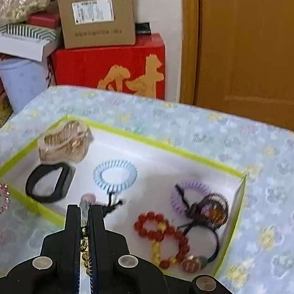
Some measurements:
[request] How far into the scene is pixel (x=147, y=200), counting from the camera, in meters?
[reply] roughly 0.293 meters
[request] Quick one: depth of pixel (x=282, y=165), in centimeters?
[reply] roughly 34.6 centimeters
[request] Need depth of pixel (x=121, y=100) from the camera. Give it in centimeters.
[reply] roughly 46.8 centimeters
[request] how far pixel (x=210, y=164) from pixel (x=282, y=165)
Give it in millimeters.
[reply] roughly 141 millimeters
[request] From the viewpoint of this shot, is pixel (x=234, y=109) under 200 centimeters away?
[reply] yep
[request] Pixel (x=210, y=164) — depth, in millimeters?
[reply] roughly 305 millimeters
